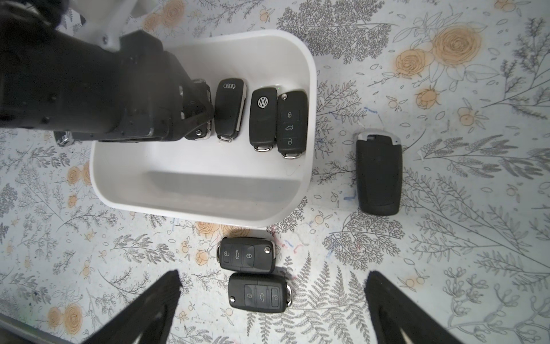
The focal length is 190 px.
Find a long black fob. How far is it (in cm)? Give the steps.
Position in the image: (379, 176)
Edges: (377, 129), (382, 216)
Span in the image = √((382 - 377)² + (216 - 129)²) = 87 px
True span ≈ 8.0 cm
Distance from the camera = focal length · true span / span in the image = 190 · 8.0 / 87 = 17.5 cm
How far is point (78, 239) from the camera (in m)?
0.299
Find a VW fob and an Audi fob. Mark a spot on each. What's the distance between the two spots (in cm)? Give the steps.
VW fob: at (263, 117), depth ≈ 21.5 cm
Audi fob: at (230, 109), depth ≈ 22.7 cm
Gap across the image ≈ 4.1 cm
Depth gap = 22.7 - 21.5 = 1.2 cm
Straight-line distance = √(gap across the image² + depth gap²) = √(4.1² + 1.2²) = 4.3 cm
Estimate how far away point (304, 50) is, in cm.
16.2
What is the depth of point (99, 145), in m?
0.219
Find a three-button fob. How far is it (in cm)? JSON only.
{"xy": [291, 125], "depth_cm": 20.5}
